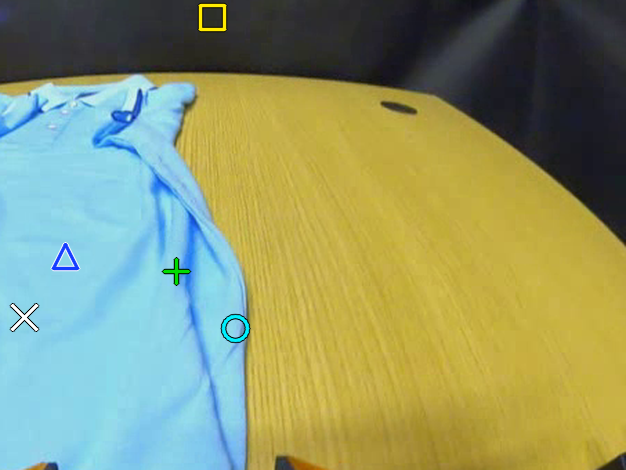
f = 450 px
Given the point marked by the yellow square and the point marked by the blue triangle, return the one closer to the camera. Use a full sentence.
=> In this photo, of the point marked by the yellow square and the point marked by the blue triangle, the one closer to the camera is the point marked by the blue triangle.
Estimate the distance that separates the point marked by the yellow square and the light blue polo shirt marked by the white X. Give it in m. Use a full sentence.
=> distance from the point marked by the yellow square to the light blue polo shirt marked by the white X is roughly 0.630 m
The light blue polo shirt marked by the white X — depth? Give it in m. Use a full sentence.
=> Seen from the camera, the light blue polo shirt marked by the white X lies at a depth of 0.186 m.
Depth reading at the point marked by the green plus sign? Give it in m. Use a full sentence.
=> The point marked by the green plus sign has a depth from the camera of 0.234 m.
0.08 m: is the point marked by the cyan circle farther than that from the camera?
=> yes
